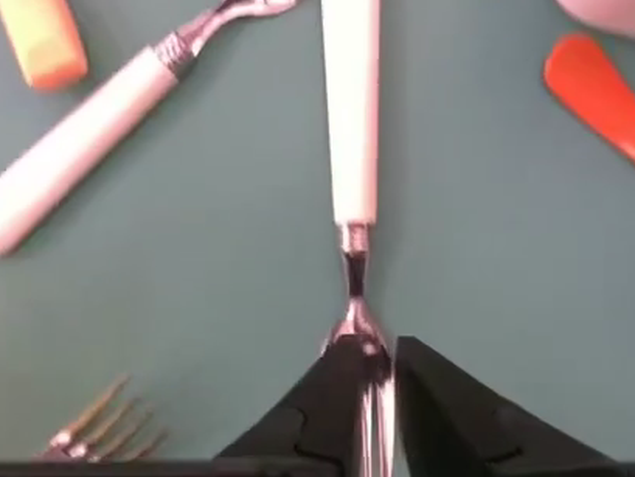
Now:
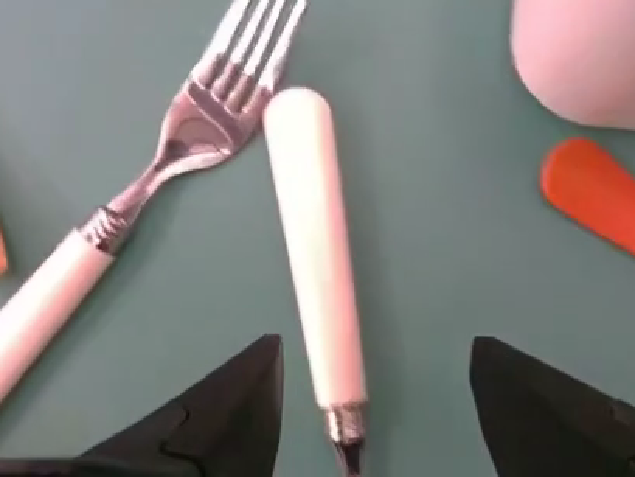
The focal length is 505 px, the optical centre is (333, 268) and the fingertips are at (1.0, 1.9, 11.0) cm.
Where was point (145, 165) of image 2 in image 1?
[215, 3]
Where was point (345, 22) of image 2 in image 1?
out of view
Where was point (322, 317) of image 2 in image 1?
[349, 138]
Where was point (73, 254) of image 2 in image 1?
[146, 68]
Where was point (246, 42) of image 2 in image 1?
out of view
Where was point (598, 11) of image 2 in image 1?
out of view
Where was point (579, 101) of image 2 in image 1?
out of view
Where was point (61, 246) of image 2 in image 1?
[136, 59]
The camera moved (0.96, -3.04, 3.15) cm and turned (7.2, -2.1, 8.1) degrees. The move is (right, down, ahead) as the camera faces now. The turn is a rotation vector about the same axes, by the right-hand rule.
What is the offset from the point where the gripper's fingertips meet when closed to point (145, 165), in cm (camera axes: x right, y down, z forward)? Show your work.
In image 1: (215, 3)
Lens distortion: small
With the camera's turn undone = (215, 3) rotated by (-7.2, 2.1, -8.1) degrees = (210, 97)
Shift in y = 97 - 165 = -68 px
Pixels from centre = 97 - 268 = -171 px
Depth = (focal length * move down - pixels from centre * move ahead) / shift = (505 * (-3.04) - (-171) * 3.15) / (-68) = (-1535.2 - (-538.65)) / (-68) = -996.55 / (-68) = 14.7 cm
Right of the camera = (x - centre x) * depth / focal length = (145 - 333) * 14.7 / 505 = -5.5 cm
Down from the camera = (y - centre y) * depth / focal length = (165 - 268) * 14.7 / 505 = -3.0 cm
From the fingertips = (right, down, depth) - fingertips = (-5.5, -3.0, 14.7) - (1.0, 1.9, 11.0) = (-6.5, -4.9, 3.7) cm
Would the fingertips close on that exact spot? no
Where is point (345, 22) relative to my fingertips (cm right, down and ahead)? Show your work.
In image 1: out of view, so can't triangulate
Depth ≈ 14.4 cm
Right of the camera = (x - centre x) * depth / focal length = (345 - 333) * 14.4 / 505 = 0.3 cm
Down from the camera = (y - centre y) * depth / focal length = (22 - 268) * 14.4 / 505 = -7.0 cm
From the fingertips = (right, down, depth) - fingertips = (0.3, -7.0, 14.4) - (1.0, 1.9, 11.0) = (-0.7, -8.9, 3.4) cm
Would the fingertips close on that exact spot? no
